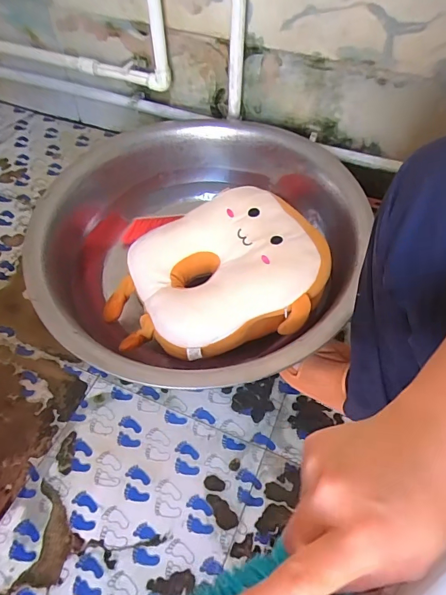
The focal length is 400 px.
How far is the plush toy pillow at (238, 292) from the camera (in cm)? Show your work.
Edges: (111, 295), (322, 295)
True span ≈ 35.2 cm
Apparent span = 322 − 111 = 211 px
Depth = focal length × true span ÷ apparent span = 400 × 35.2 ÷ 211 = 66.7 cm
